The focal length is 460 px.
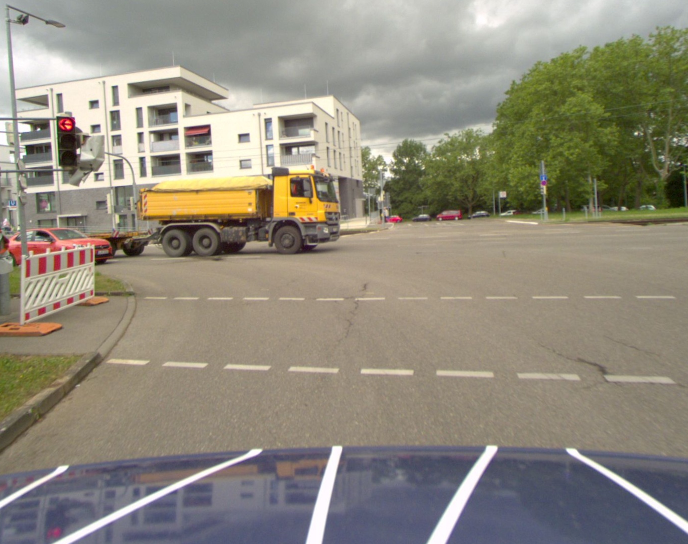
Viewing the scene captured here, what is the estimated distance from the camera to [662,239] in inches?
654

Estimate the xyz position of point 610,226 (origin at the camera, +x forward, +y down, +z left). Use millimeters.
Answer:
(26525, -2734, -15383)

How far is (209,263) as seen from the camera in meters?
15.6

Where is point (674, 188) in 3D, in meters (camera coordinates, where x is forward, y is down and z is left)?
(63.83, -11.95, -46.26)

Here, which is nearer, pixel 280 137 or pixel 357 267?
pixel 357 267

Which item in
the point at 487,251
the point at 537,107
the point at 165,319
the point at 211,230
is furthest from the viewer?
the point at 537,107

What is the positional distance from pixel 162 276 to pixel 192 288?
306 centimetres

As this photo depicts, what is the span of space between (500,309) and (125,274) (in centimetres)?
1132

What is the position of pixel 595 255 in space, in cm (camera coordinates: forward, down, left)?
(1266, -48, -688)

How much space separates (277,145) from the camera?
157ft

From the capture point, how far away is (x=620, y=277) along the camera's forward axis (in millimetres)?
9218

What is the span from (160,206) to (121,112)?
137 feet

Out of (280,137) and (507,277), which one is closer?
(507,277)

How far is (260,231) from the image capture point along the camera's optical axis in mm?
17162

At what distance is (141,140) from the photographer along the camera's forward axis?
51.5 metres

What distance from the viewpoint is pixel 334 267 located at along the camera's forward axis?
43.1 feet

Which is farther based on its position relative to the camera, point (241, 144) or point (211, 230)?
point (241, 144)

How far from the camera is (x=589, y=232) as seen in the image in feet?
73.5

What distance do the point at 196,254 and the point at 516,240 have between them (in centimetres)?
1372

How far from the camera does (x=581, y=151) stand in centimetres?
4181

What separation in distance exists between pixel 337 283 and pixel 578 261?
6.29 metres

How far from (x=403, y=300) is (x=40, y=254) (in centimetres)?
1380

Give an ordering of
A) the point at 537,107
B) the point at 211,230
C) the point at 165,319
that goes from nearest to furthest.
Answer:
the point at 165,319, the point at 211,230, the point at 537,107
